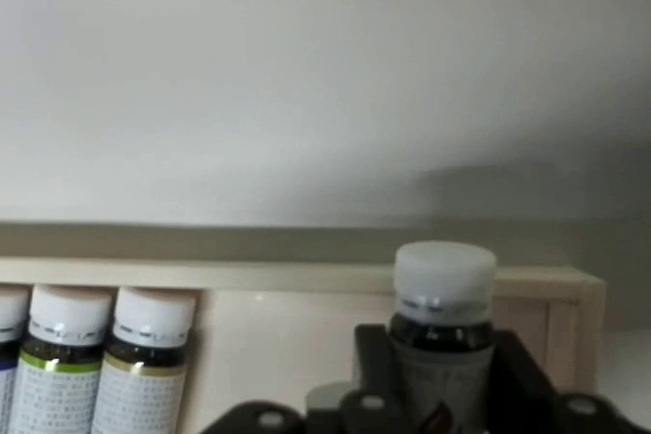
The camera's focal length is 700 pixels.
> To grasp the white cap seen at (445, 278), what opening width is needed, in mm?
Just about 22 mm.
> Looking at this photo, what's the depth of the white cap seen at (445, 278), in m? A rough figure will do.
Roughly 0.16 m from the viewpoint.
